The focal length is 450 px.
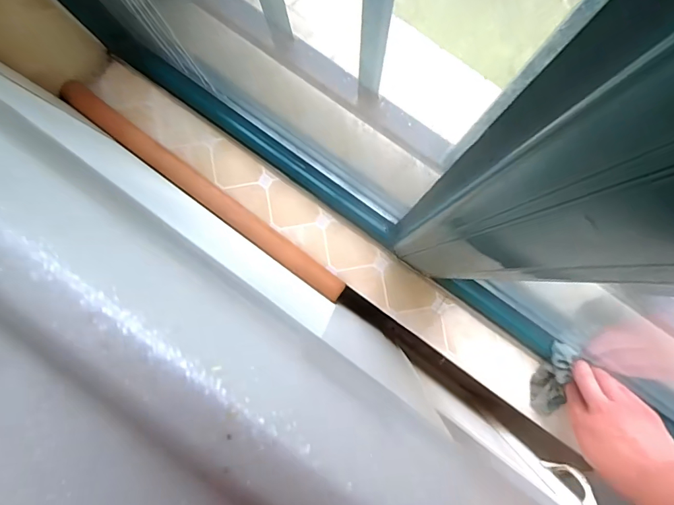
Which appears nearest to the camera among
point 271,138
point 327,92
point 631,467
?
point 631,467

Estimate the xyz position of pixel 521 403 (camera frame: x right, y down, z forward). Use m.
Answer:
(0.252, 0.207, 0.608)

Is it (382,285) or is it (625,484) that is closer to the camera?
(625,484)

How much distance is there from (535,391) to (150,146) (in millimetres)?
632

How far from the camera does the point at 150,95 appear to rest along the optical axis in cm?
64.6

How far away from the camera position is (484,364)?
0.616m

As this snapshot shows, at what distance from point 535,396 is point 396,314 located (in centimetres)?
21.6

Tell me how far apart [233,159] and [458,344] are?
411mm

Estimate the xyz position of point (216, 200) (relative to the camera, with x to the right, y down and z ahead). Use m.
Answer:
(-0.167, -0.073, 0.620)

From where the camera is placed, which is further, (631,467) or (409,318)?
(409,318)

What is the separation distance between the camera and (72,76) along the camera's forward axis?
0.617m

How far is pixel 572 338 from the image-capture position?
1.902 ft

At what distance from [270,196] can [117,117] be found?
247mm

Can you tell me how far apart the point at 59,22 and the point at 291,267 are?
17.72 inches

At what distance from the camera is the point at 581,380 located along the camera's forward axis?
0.535 metres

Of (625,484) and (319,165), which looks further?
(319,165)

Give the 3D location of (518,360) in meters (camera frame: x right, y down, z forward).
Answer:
(0.250, 0.148, 0.613)

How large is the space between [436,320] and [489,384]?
0.371ft

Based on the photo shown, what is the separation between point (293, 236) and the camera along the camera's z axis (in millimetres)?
632

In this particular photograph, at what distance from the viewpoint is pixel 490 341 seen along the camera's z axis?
24.32 inches

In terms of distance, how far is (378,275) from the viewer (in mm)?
622

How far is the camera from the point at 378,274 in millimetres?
622

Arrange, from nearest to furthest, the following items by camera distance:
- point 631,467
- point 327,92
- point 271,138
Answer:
point 631,467, point 327,92, point 271,138
